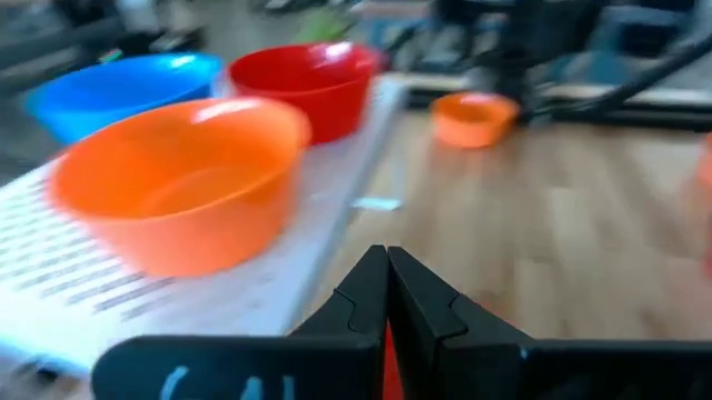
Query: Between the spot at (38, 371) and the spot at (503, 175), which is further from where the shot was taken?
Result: The spot at (503, 175).
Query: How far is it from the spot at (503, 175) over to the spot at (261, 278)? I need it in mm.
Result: 416 millimeters.
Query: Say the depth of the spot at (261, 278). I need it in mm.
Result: 168 millimeters.
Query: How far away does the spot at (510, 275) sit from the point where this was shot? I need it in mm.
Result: 358 millimeters.
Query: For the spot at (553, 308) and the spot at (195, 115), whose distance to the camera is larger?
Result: The spot at (553, 308).
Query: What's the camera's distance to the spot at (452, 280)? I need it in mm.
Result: 356 millimeters.
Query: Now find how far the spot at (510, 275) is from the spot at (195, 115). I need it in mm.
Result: 313 millimeters.
